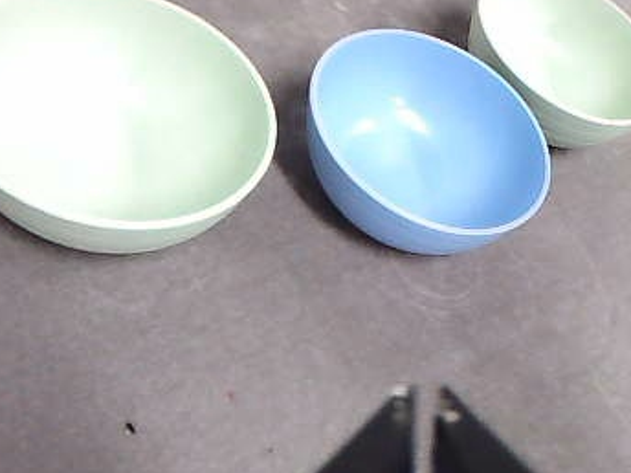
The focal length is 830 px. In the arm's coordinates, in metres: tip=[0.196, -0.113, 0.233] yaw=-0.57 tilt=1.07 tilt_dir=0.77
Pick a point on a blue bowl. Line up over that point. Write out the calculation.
Blue bowl: pixel (430, 138)
Spot straight below the gripper: below the picture
Offset right in the picture ≈ 0.088 m
Offset up in the picture ≈ 0.299 m
Picture right, in the arm's axes = (cos(yaw), sin(yaw)) = (cos(-0.57), sin(-0.57)) = (0.842, -0.540)
Picture up, in the arm's axes = (-sin(yaw), cos(yaw)) = (0.540, 0.842)
Move = offset right × picture right + offset up × picture up = 0.088 × (0.842, -0.540) + 0.299 × (0.540, 0.842) = (0.236, 0.204) m
Target = tip + move = (0.196, -0.113) + (0.236, 0.204) = (0.432, 0.091) m
Distance to move = √(0.236² + 0.204²) = 0.312 m
Lined up to begin with (within 0.02 m)? 0.312 ≥ 0.02, so no
